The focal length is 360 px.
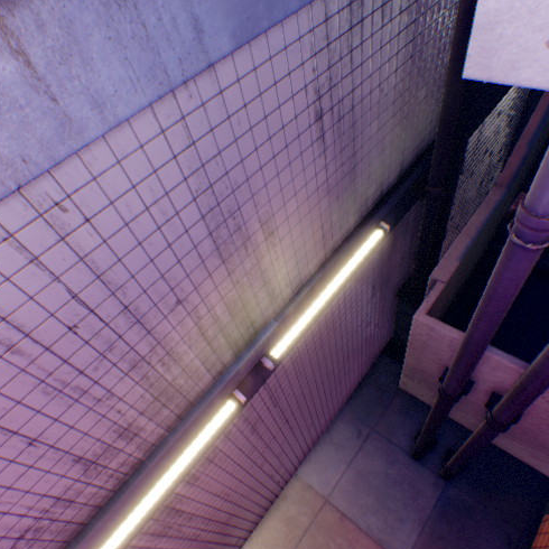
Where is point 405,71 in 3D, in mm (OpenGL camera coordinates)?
(1224, 1872, -3457)

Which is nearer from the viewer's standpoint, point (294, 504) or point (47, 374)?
point (47, 374)

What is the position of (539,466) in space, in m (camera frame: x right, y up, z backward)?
(3.48, -2.53, -4.36)

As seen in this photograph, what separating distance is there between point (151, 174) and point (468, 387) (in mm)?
3921

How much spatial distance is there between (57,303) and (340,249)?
108 inches

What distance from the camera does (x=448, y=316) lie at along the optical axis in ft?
17.4

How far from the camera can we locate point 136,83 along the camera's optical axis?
167 cm

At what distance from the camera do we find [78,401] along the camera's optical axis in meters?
2.11

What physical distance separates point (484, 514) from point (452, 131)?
5855 mm

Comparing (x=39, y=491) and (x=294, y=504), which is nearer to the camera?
(x=39, y=491)

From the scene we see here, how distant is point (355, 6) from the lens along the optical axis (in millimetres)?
2585

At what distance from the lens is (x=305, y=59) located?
2.42 m

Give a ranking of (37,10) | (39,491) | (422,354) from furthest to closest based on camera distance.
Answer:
(422,354) → (39,491) → (37,10)

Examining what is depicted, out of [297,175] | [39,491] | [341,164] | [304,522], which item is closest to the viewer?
[39,491]

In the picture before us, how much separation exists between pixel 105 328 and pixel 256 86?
64.8 inches

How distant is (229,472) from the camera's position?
4140 millimetres

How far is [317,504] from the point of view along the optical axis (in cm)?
599

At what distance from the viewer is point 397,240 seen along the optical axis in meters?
5.32

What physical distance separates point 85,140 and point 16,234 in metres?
0.49

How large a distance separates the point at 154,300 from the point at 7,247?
835mm

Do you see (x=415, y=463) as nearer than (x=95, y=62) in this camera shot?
No

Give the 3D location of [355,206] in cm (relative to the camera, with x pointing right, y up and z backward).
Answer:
(87, 70, -382)

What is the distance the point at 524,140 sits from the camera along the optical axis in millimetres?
4998
